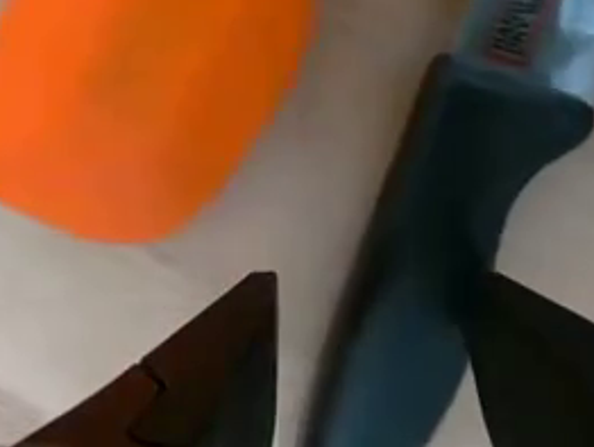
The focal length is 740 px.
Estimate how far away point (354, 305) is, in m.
0.115
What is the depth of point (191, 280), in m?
0.129
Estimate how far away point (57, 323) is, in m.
0.137
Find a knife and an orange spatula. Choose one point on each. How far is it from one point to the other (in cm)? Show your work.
Knife: at (502, 121), depth ≈ 9.6 cm
Orange spatula: at (153, 23), depth ≈ 9.1 cm
Offset in the image plane ≈ 4.6 cm
Depth offset = 9.6 - 9.1 = 0.5 cm
Total distance = √(offset in the image plane² + depth offset²) = √(4.6² + 0.5²) = 4.6 cm
